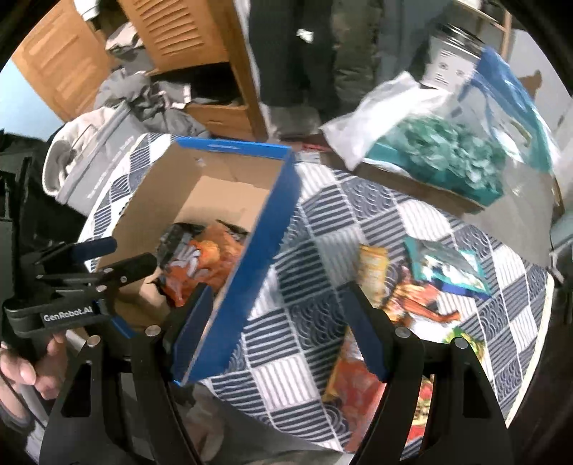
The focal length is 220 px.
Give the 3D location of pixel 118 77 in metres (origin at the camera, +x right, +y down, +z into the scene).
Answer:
(-0.639, -0.619, 0.541)

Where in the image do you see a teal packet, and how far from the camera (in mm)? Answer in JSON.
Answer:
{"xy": [447, 268], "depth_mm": 222}

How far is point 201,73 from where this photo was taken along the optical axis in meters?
0.791

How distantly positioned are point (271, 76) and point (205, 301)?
519 millimetres

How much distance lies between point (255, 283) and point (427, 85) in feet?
2.129

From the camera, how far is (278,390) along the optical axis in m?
0.243

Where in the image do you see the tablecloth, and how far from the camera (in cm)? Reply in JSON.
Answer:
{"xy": [322, 222], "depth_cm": 31.7}

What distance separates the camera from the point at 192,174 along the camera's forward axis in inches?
15.70

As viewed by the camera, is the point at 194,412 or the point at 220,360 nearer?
the point at 220,360

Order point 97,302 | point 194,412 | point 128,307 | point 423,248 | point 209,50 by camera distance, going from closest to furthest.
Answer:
point 97,302 < point 423,248 < point 128,307 < point 194,412 < point 209,50

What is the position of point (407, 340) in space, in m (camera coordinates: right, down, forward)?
(0.049, 0.042, 0.066)

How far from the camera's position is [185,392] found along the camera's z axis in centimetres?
39.3

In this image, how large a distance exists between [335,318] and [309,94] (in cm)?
48.4

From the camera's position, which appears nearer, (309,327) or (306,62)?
(309,327)

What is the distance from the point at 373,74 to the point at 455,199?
324 millimetres

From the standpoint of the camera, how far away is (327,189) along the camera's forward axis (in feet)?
1.090

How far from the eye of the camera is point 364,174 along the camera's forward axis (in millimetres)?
450

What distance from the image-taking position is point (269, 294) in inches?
11.55

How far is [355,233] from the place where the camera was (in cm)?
31.2
